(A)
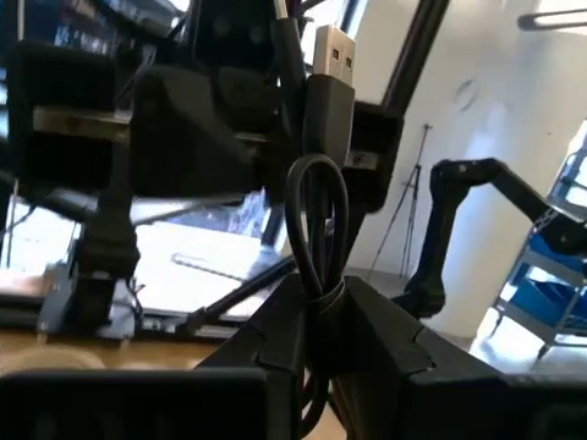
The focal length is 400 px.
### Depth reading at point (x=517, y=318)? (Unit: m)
~3.73 metres

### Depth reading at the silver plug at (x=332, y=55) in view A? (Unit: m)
~0.10 metres

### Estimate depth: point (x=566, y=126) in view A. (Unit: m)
~3.07 metres

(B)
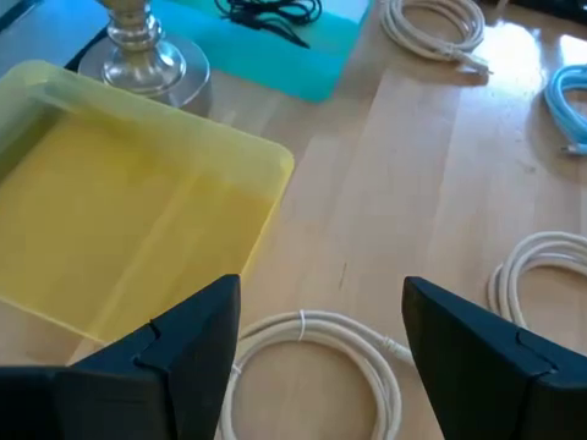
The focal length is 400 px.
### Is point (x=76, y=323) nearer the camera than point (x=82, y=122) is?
Yes

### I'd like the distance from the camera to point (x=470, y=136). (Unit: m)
~0.44 metres

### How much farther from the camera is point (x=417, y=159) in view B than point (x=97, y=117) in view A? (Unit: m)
0.25 metres

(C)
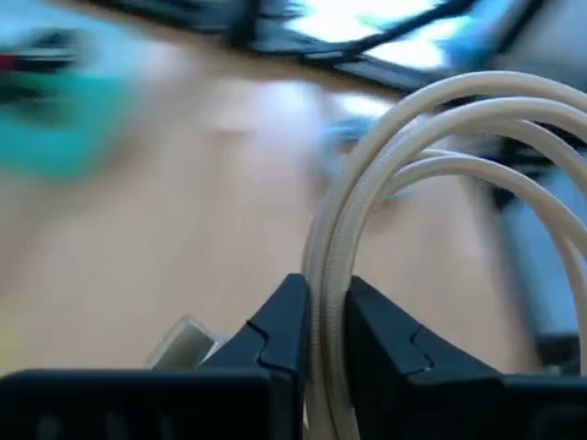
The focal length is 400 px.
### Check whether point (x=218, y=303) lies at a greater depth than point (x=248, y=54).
No

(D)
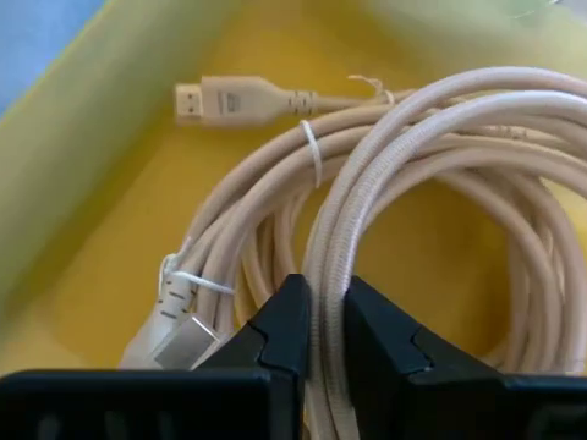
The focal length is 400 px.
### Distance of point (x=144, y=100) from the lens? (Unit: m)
~0.16 metres

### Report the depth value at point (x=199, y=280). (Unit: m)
~0.12 metres

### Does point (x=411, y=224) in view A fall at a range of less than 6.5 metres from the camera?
Yes

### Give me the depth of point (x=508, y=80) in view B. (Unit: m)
~0.50 metres

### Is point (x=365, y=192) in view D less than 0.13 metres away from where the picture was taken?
Yes

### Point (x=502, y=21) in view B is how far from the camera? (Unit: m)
~0.56 metres

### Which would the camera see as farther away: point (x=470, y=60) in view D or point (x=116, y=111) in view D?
Point (x=470, y=60) in view D

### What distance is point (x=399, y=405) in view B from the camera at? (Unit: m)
~0.28 metres

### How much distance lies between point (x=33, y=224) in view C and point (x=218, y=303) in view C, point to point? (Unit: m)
~0.18 metres

